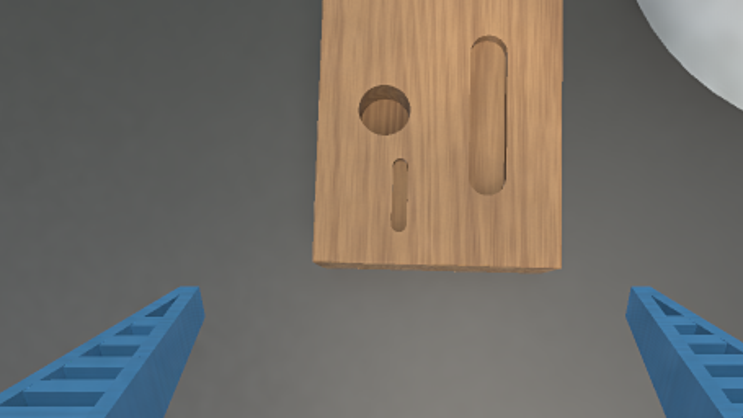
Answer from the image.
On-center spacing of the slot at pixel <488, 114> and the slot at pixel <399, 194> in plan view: 4 centimeters
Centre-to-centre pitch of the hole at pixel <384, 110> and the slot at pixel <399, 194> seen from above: 3 centimeters
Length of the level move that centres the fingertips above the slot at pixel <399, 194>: 4 centimeters
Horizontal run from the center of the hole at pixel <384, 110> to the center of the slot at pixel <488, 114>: 3 centimeters
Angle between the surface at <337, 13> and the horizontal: 0 deg
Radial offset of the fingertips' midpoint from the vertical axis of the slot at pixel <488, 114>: 7 centimeters
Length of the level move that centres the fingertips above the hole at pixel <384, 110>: 6 centimeters
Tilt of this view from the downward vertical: 9 deg
